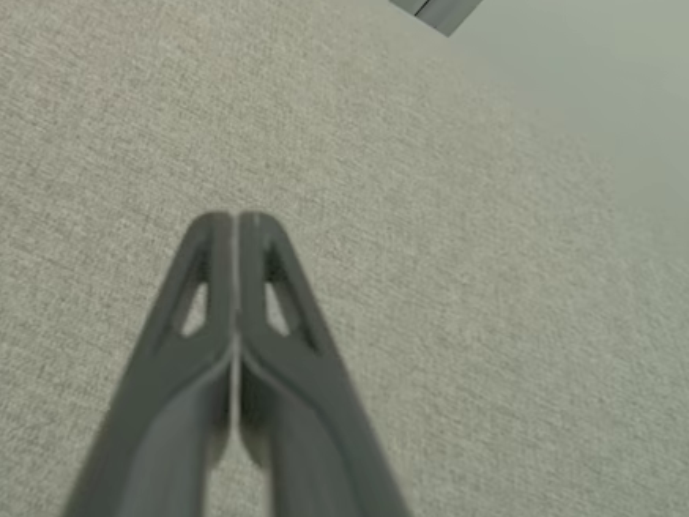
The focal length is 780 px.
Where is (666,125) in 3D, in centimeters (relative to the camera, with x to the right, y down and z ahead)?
(33.0, -14.1, 84.9)

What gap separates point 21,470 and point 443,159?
0.752 feet

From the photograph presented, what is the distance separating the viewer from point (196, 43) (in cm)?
28.5

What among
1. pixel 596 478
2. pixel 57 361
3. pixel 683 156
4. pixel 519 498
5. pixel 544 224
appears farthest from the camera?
pixel 683 156

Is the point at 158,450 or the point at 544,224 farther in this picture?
the point at 544,224

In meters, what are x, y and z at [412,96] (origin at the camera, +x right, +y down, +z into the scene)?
(0.031, -0.076, 0.362)

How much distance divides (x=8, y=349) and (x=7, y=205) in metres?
0.042

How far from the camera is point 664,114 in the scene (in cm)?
84.1

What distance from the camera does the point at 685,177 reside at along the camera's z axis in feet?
2.935

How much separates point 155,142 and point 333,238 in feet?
0.225

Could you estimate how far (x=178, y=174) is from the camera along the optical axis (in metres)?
0.239

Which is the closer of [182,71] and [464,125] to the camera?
[182,71]

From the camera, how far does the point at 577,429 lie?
0.939 ft

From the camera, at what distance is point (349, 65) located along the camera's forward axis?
346mm

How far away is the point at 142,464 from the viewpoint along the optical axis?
65 millimetres

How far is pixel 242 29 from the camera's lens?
12.21 inches

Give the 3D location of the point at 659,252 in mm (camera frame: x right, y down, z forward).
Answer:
(156, -4, 417)

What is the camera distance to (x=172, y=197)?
231 mm

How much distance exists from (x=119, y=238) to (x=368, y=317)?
0.281 feet

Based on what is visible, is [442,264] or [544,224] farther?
[544,224]

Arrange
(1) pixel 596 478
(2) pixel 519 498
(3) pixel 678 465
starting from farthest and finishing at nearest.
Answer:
(3) pixel 678 465, (1) pixel 596 478, (2) pixel 519 498

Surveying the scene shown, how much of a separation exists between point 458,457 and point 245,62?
6.42 inches
